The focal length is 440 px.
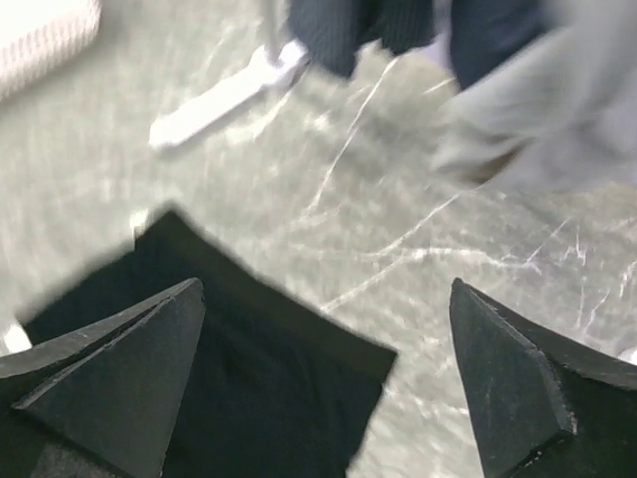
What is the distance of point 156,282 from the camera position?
49.3 cm

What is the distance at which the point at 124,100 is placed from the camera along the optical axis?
1.939 ft

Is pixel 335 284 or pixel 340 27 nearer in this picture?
pixel 340 27

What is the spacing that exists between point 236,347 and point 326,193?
21.2 centimetres

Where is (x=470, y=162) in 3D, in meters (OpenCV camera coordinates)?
(0.105, -0.053, 0.299)

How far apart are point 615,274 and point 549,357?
0.546 metres

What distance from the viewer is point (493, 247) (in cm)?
52.9

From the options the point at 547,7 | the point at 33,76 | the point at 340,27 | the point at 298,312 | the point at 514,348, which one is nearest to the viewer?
the point at 514,348

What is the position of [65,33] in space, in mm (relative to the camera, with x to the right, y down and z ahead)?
(-352, -287, 623)

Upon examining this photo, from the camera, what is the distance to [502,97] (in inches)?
9.84

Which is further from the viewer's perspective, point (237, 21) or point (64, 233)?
point (237, 21)

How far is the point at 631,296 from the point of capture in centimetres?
51.1

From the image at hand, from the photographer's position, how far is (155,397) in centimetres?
11.4

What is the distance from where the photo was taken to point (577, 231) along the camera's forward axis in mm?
543

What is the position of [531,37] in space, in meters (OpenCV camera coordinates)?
(0.151, -0.143, 0.302)

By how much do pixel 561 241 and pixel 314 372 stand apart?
1.137 ft

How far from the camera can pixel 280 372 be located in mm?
462

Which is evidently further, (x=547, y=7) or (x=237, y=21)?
(x=237, y=21)

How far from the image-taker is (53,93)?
0.590 m

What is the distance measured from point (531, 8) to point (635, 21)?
0.463 feet

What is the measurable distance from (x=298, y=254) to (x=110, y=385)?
0.423 metres

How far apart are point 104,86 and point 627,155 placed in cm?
60.4

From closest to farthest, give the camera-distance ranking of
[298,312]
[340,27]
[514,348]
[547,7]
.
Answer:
[514,348]
[547,7]
[340,27]
[298,312]
